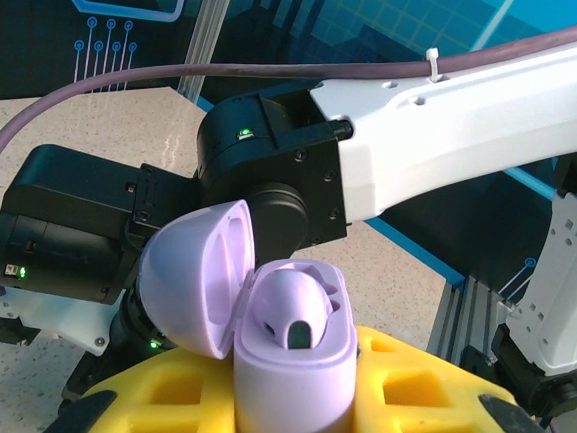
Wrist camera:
Operator: what is distance of the lavender charging case near column 295, row 373 to the camera
Robot: 5.5 centimeters, roughly.
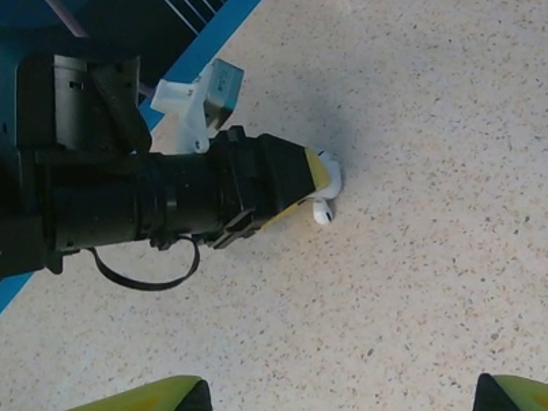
Operator: what is distance of the surface at column 268, row 195 to the camera
Robot: 37.5 centimeters, roughly.
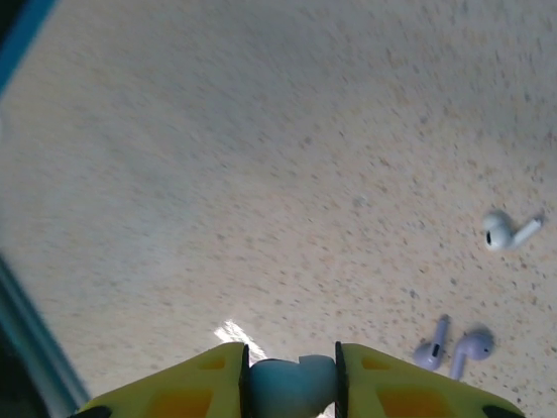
Operator: what is distance of the loose whitish earbud near column 509, row 230 to the camera
Robot: 23.0 centimeters, roughly.
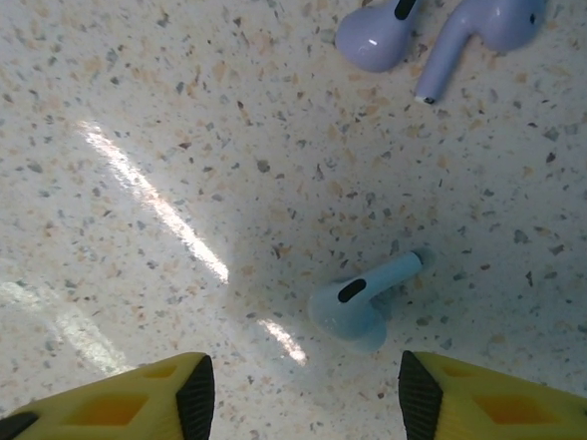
Operator: what is distance of the lavender earbud near column 379, row 28 to the camera
Robot: 8.5 centimeters, roughly.
